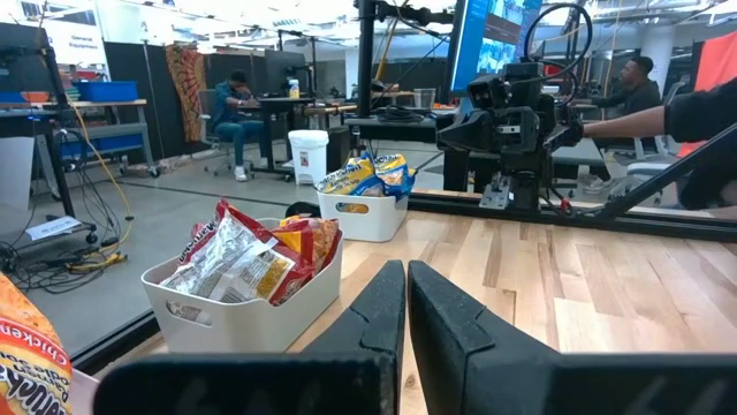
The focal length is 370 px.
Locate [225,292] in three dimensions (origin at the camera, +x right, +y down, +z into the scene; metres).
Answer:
(-0.130, 0.072, 0.329)

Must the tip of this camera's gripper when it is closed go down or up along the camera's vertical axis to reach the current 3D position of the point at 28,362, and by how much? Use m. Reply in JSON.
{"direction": "down", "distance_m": 0.062}

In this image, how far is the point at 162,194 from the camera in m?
4.095

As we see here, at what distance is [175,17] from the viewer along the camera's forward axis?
5393 millimetres

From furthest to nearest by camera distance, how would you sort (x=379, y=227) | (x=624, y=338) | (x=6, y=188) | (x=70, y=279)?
(x=6, y=188) > (x=70, y=279) > (x=379, y=227) > (x=624, y=338)

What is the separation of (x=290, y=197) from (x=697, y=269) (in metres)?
3.654

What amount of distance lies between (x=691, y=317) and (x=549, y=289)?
14.5 centimetres

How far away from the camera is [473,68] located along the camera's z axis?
989 mm

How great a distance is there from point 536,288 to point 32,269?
3156 millimetres

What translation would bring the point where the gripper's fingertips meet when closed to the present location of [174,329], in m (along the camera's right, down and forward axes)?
(-0.197, 0.092, 0.241)

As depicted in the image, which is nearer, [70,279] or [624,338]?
[624,338]

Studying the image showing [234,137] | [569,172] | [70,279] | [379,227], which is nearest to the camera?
[379,227]

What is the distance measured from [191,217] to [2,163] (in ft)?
4.340

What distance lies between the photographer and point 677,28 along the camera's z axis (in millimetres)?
4504

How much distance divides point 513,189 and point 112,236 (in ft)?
10.517

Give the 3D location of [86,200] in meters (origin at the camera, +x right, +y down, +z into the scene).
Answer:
(-2.876, -0.111, 3.729)

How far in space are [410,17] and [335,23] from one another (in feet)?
14.835

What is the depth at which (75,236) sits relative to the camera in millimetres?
2903

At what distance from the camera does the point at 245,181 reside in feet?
15.047

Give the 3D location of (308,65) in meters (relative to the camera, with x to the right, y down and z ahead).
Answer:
(-0.881, -2.012, 5.138)

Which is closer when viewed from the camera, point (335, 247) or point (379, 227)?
point (335, 247)

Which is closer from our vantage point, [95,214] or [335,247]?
[335,247]

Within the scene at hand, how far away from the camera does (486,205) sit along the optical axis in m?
0.744

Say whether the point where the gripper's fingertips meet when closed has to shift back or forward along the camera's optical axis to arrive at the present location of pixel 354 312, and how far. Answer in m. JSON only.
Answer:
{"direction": "back", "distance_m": 0.037}

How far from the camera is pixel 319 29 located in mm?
5294

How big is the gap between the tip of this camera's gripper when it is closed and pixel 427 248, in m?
0.509

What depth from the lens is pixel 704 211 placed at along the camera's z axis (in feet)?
2.296
